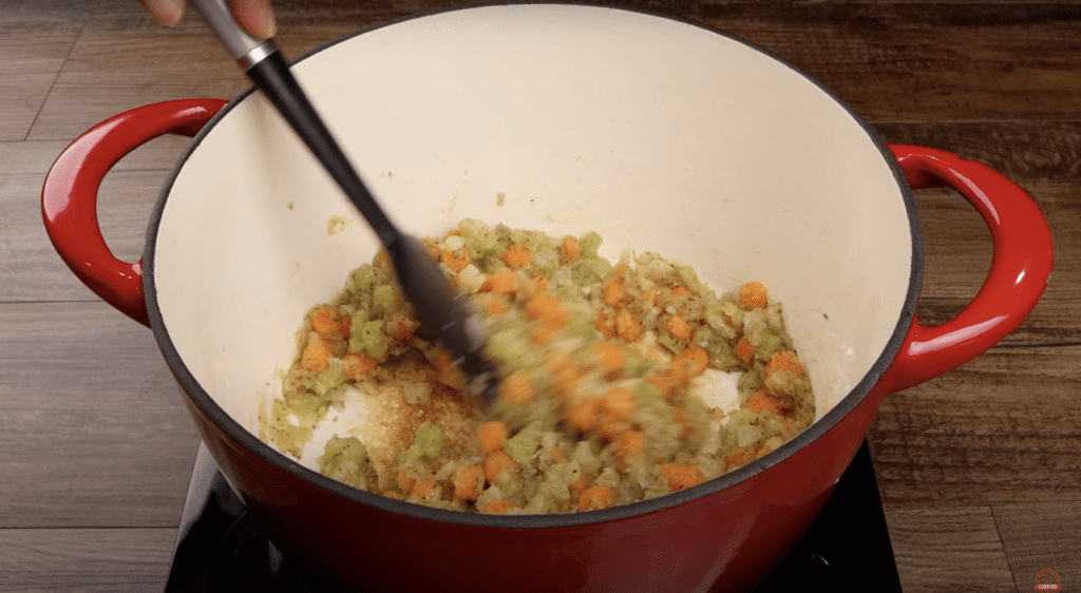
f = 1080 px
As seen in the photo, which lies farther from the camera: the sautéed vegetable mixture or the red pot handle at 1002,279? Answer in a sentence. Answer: Of the sautéed vegetable mixture and the red pot handle at 1002,279, the one with the larger depth is the sautéed vegetable mixture.
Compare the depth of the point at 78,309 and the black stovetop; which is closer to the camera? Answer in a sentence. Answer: Checking the point at 78,309 against the black stovetop, the one with less depth is the black stovetop.
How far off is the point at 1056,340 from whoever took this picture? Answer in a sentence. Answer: Seen from the camera, the point at 1056,340 lies at a depth of 20 in.
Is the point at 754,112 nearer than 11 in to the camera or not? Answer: No.
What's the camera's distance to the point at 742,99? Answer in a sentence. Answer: The estimated depth of the point at 742,99 from the camera is 18 in.
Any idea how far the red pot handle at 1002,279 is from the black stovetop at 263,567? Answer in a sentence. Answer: A string stretched from the red pot handle at 1002,279 to the black stovetop at 263,567 would measure 11 in.
